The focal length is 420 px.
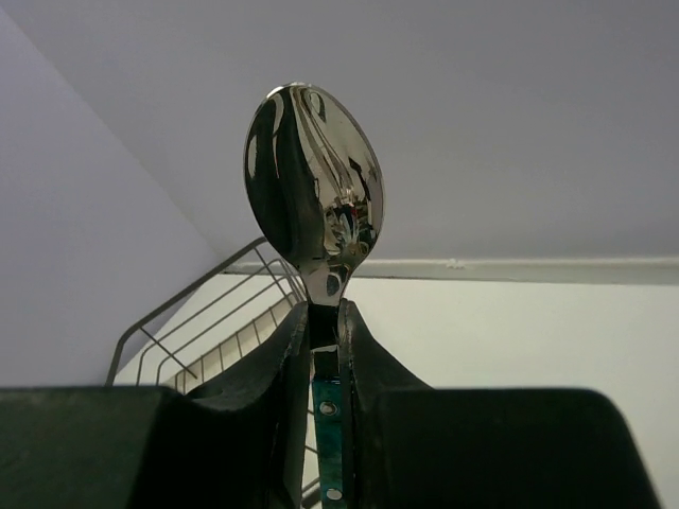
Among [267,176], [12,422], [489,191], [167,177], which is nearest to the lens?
[12,422]

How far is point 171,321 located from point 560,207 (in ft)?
2.519

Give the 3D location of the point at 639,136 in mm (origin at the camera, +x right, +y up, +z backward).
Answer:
(250, 102, -348)

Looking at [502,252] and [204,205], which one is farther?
[204,205]

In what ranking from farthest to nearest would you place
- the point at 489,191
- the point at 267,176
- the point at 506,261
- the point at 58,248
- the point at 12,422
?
the point at 58,248, the point at 506,261, the point at 489,191, the point at 267,176, the point at 12,422

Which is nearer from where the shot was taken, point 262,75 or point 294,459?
point 294,459

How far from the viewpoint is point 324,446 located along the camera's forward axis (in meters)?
0.131

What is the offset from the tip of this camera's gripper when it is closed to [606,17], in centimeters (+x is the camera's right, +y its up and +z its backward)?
(19.9, 19.5, -15.4)

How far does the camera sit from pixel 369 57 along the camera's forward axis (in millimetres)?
428

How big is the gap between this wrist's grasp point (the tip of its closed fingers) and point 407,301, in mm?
411

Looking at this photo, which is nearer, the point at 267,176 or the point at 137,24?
the point at 267,176

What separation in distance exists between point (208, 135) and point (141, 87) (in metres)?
0.138

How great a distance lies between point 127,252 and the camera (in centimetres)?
87.0

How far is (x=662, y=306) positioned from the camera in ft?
1.196

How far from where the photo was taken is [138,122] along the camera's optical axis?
768 mm

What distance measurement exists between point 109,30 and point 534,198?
64.6cm

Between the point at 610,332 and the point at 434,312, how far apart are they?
0.187 m

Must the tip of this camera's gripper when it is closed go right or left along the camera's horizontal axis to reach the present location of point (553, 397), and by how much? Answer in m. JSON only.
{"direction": "right", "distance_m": 0.022}

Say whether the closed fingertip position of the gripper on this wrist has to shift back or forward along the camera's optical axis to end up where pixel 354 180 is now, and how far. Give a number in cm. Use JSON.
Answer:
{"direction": "back", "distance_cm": 2.7}

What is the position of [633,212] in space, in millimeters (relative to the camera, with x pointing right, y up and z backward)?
(280, 43, -397)

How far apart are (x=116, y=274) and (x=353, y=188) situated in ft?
2.849

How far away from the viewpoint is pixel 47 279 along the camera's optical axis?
0.771m

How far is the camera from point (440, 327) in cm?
48.2

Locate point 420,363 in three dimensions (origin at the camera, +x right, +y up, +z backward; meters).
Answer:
(0.086, -0.115, -0.455)

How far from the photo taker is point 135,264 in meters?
0.880

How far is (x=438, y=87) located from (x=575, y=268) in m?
0.246

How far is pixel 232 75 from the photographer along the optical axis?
0.551m
